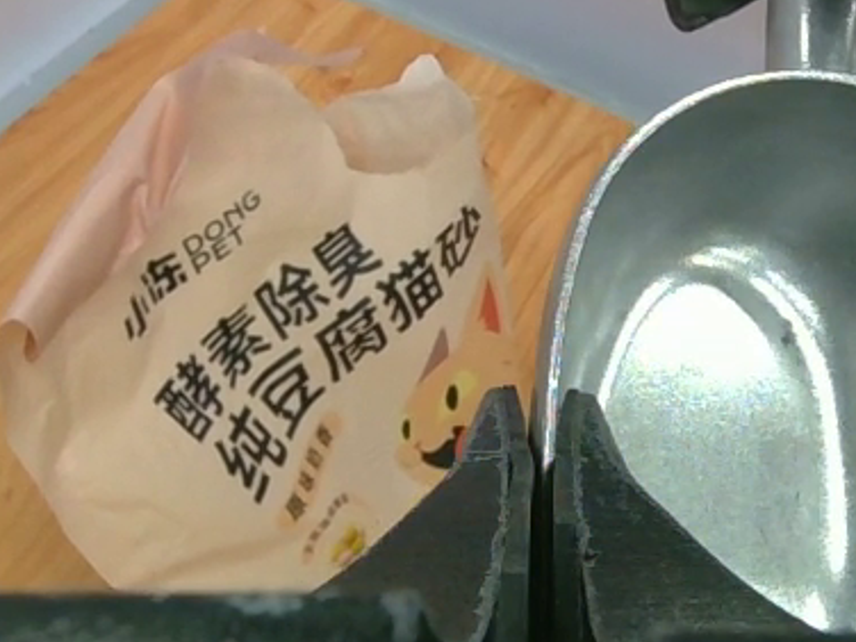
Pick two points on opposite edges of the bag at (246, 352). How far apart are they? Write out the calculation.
Actual size: about 21.3 cm
Opposite edges: (93, 562), (446, 79)
Size in pixels = sqrt((446 - 93)^2 + (562 - 79)^2) = 598 px
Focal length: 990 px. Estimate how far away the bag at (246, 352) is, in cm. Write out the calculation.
Depth = focal length * actual size / size in pixels = 990 * 21.3 / 598 = 35.3 cm
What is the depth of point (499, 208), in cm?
67.1
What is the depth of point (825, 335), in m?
0.167
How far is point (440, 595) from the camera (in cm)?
7.7
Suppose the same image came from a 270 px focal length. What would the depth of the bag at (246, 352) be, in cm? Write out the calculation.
Depth = focal length * actual size / size in pixels = 270 * 21.3 / 598 = 9.6 cm
